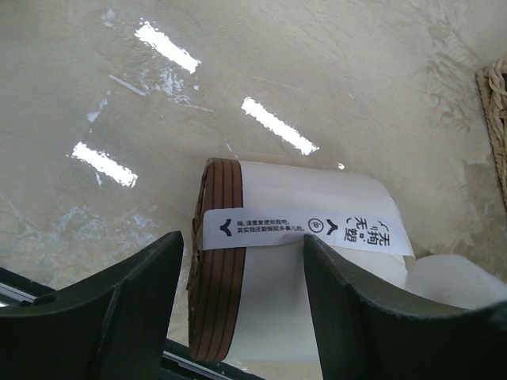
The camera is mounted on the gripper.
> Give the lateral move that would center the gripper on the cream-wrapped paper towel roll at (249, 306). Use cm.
right 0.4 cm
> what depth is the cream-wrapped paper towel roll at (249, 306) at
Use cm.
14.2 cm
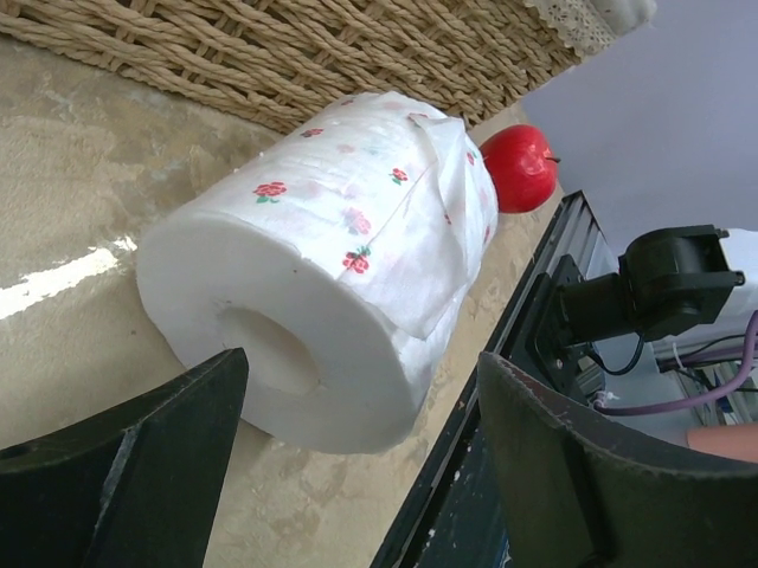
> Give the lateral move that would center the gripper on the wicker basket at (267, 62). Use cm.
left 4.7 cm
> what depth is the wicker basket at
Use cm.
21.5 cm
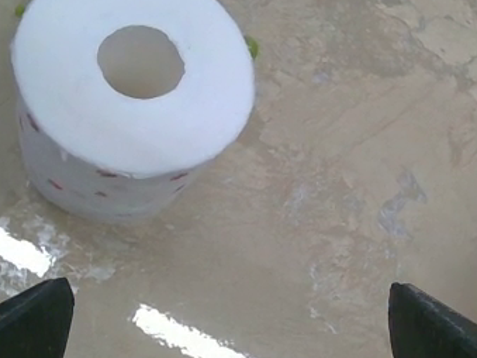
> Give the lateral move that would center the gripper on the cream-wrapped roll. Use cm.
left 5.0 cm
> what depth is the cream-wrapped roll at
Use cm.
25.5 cm
